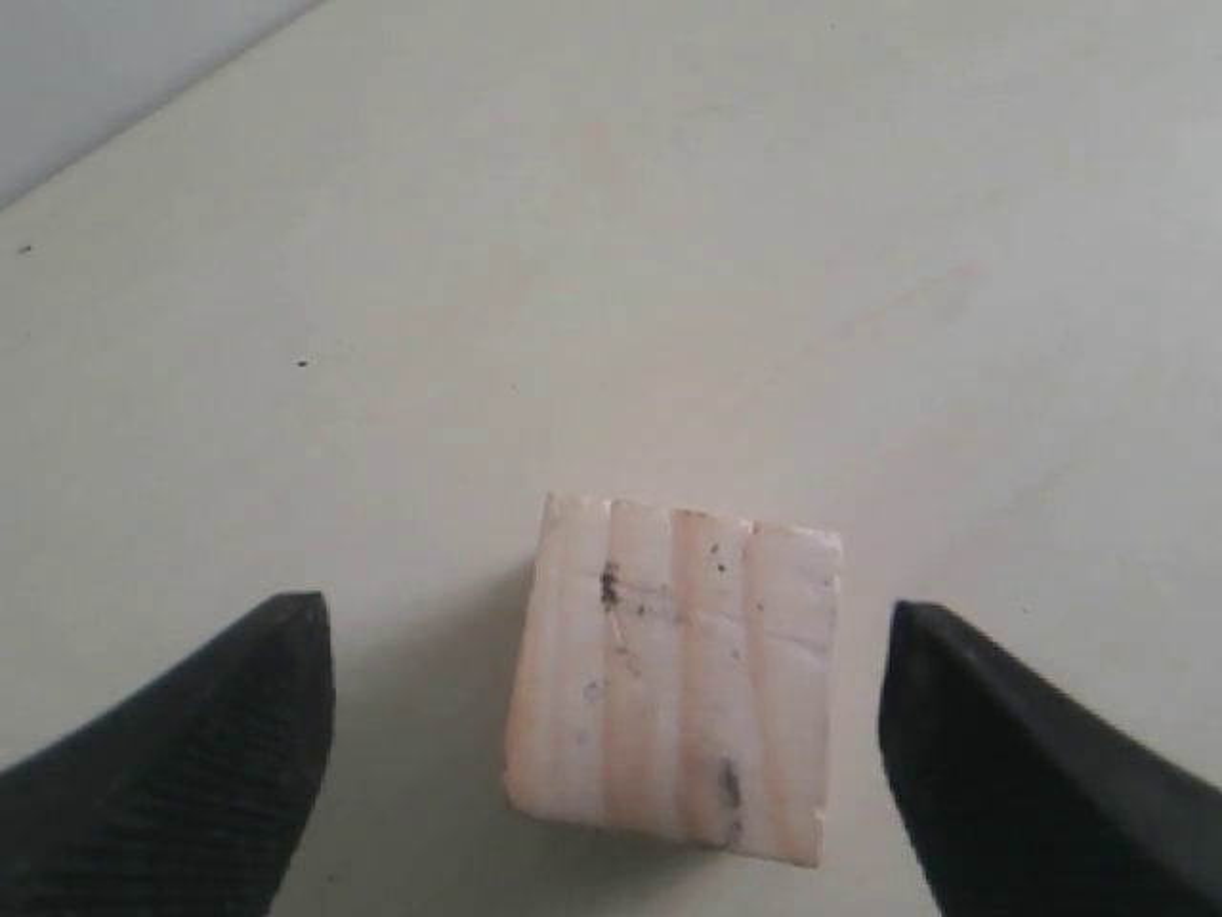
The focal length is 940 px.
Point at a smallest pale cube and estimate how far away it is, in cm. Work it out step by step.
Position in the image: (669, 711)
Edge pixels: (656, 834), (706, 515)
Apparent span = √((706 − 656)² + (834 − 515)²) = 323 px
True span ≈ 4.8 cm
Distance = focal length × true span ÷ apparent span = 940 × 4.8 ÷ 323 = 14.0 cm
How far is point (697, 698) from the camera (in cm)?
14.6
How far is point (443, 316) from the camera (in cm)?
21.7
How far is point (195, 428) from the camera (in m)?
0.212
